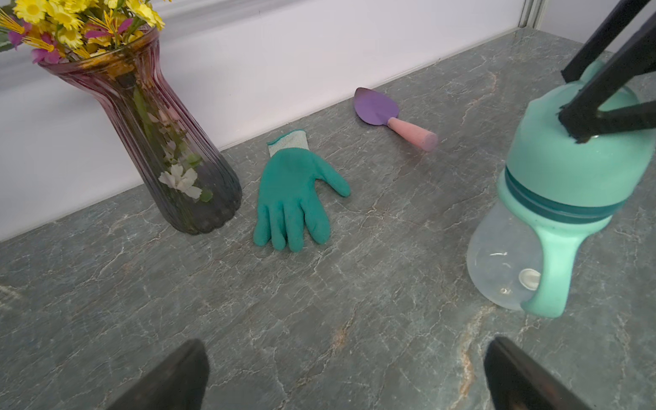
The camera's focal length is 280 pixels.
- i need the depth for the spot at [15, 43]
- The spot at [15, 43] sits about 23.9 cm away.
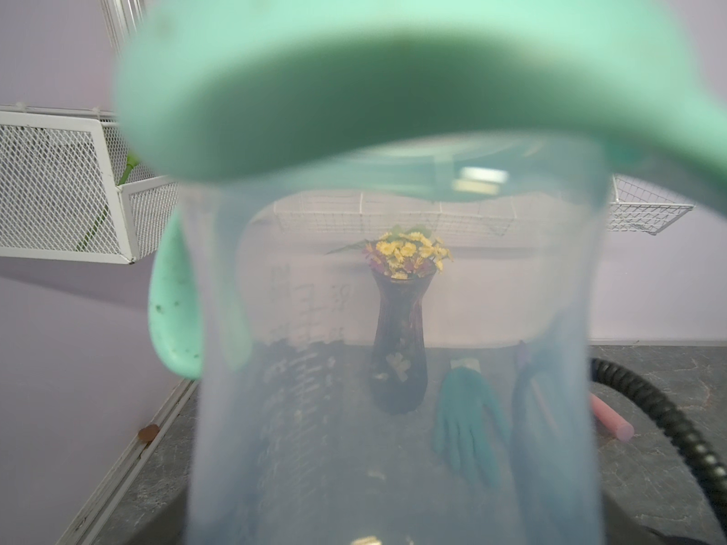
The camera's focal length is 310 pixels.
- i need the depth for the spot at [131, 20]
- The spot at [131, 20] sits about 41.4 cm away.
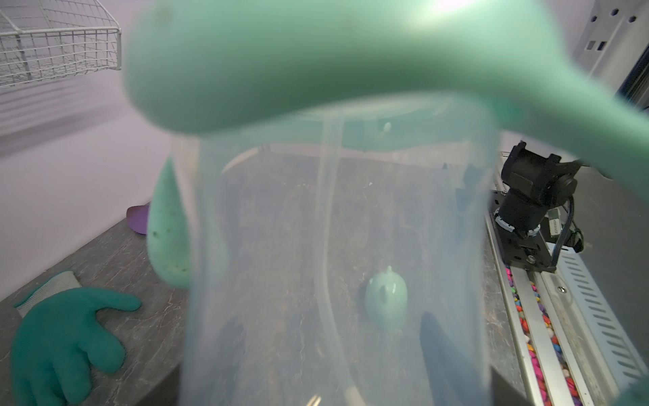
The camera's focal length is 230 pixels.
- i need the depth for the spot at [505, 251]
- The spot at [505, 251] sits about 38.3 cm away.
